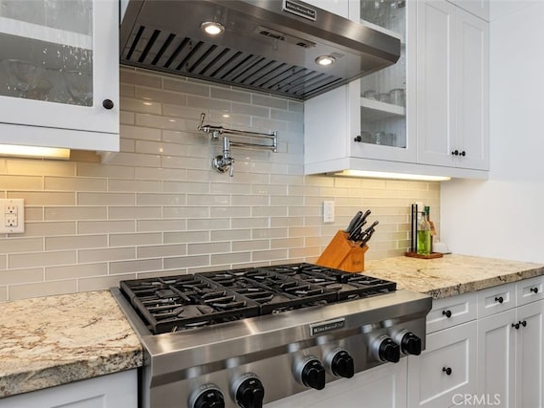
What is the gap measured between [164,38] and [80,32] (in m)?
0.25

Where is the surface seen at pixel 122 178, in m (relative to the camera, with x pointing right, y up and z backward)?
(-0.56, 0.10, -1.37)

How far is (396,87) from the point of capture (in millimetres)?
1744

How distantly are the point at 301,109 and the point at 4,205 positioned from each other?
1.30 metres

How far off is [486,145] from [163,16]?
1.92 m

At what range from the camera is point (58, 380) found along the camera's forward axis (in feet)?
2.40

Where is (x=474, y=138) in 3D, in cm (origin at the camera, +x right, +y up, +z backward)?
(115, 37, -205)

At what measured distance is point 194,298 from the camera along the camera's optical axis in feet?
3.65

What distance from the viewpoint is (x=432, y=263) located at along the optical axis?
6.43 ft

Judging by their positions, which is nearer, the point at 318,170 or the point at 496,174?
the point at 318,170

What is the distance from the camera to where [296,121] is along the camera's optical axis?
5.90 feet

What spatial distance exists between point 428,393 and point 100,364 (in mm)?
1185

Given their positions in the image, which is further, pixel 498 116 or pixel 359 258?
pixel 498 116

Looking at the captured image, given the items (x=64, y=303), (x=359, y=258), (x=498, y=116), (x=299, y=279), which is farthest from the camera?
(x=498, y=116)

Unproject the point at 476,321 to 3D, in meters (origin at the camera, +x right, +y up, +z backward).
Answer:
(0.88, -0.50, -1.55)

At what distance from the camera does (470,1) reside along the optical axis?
2.01 m

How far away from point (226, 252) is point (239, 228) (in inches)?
4.8

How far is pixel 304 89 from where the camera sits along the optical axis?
65.6 inches

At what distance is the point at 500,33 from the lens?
2.08 metres

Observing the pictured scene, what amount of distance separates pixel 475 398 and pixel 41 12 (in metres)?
2.11

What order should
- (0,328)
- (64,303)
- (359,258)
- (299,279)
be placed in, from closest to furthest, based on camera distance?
(0,328)
(64,303)
(299,279)
(359,258)

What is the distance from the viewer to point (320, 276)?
145 cm

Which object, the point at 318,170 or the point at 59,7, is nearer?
the point at 59,7
